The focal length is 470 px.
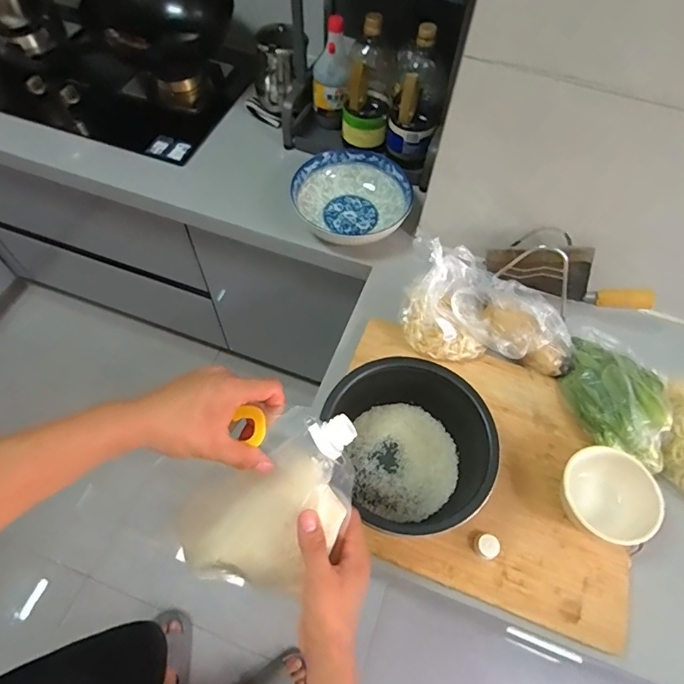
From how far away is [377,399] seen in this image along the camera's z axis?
28.33 inches

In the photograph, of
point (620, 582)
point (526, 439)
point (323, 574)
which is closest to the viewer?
point (323, 574)

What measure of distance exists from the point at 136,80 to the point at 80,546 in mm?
1274

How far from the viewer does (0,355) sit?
1.599 meters

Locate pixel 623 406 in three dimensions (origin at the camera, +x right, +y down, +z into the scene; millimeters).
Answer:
(414, 95, 687)

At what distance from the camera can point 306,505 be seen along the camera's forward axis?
44.3 centimetres

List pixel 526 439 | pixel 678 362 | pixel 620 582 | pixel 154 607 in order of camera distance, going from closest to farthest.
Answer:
pixel 620 582 → pixel 526 439 → pixel 678 362 → pixel 154 607

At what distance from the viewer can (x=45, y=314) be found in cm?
166.4

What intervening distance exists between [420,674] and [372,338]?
1028 millimetres

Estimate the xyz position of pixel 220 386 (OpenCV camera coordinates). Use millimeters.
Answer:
(-107, 39, 410)

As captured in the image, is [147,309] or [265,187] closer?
[265,187]

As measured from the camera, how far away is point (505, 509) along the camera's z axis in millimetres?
660

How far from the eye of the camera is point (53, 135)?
1.295m

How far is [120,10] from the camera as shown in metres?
1.075

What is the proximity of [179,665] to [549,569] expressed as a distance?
1034mm

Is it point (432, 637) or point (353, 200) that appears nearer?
point (353, 200)

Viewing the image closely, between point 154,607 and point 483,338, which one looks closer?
point 483,338

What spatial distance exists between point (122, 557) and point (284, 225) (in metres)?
1.056

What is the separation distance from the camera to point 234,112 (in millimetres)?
1125

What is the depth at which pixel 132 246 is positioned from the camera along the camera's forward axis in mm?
1757

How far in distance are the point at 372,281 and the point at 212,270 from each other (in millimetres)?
734

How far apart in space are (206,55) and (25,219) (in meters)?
0.810

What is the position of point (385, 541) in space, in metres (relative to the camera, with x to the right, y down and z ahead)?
(0.059, 0.271, 0.636)
